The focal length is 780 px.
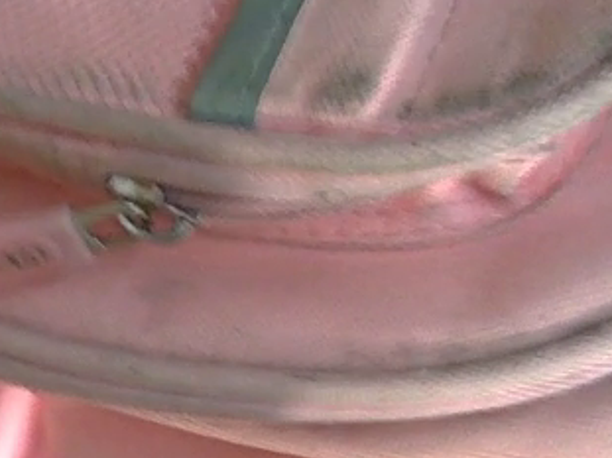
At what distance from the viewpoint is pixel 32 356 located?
0.111 m

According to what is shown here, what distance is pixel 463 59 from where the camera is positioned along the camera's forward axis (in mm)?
106

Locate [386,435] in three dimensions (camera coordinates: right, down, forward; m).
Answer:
(0.011, 0.029, 0.110)

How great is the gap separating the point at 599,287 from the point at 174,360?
2.26 inches

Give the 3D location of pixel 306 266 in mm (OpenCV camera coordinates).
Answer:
(0, 6, 113)

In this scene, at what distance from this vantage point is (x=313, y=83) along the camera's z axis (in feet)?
0.342

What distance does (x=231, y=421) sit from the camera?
0.110 metres

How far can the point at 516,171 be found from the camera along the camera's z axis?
0.110m

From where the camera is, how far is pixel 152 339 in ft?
0.356

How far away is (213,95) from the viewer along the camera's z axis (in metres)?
0.105

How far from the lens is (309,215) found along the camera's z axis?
0.361 feet

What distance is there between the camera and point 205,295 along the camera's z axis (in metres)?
0.111

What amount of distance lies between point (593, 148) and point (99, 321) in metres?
0.075

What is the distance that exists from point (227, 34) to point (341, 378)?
0.164 feet

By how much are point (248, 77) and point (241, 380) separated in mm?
41

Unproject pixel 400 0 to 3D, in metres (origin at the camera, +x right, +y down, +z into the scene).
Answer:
(0.012, -0.030, 0.110)

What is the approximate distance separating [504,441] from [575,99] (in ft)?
0.152

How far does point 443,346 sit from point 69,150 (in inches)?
2.31
